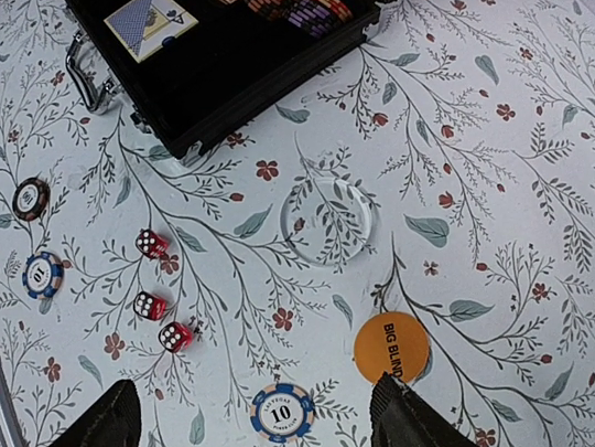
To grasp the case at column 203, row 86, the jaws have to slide left.
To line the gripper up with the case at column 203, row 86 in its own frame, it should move 1.5 inches left and 2.1 inches up.
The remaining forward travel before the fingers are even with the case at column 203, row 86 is 9.0 inches.
